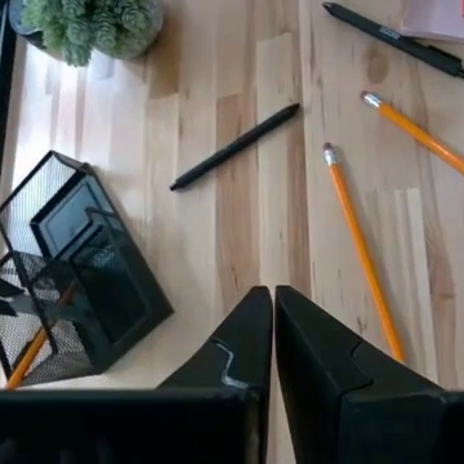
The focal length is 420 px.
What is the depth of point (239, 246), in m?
0.371
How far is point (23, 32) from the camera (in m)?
0.528
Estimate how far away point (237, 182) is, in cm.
38.3
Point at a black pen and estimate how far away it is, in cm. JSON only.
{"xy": [273, 121], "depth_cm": 37.1}
